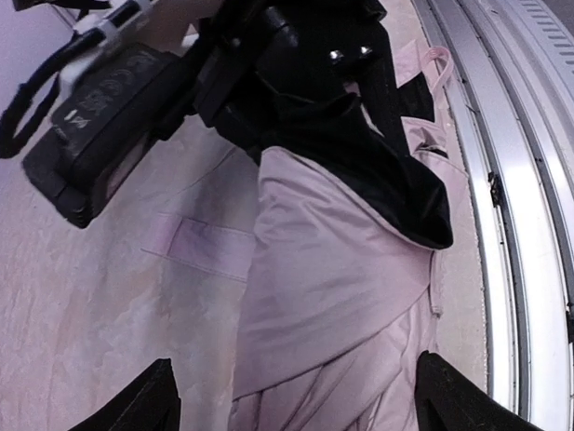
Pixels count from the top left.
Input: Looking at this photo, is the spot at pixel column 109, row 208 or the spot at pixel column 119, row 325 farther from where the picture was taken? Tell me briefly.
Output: The more distant is the spot at pixel column 109, row 208.
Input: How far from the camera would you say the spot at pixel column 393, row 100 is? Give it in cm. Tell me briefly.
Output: Looks like 12.2 cm.
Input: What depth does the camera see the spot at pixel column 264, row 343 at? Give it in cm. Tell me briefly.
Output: It's about 9.0 cm away.
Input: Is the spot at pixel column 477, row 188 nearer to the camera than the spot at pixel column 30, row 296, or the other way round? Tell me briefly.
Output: That's the spot at pixel column 477, row 188.
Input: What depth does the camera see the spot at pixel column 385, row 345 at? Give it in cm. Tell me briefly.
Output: 8.5 cm.
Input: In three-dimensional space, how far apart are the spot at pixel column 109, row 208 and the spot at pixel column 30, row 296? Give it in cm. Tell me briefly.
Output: I'd say 14.1 cm.
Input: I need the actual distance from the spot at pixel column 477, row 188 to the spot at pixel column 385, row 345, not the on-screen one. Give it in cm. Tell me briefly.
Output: roughly 11.0 cm
